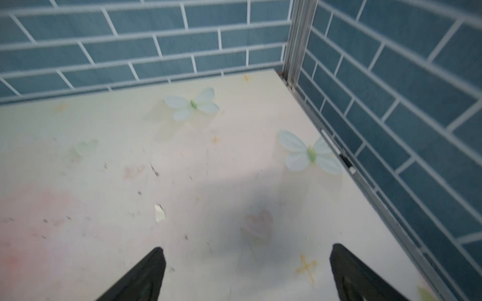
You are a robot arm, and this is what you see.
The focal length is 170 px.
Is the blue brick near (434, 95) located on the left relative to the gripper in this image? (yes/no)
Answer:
no
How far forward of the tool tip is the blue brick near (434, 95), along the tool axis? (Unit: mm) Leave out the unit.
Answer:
146
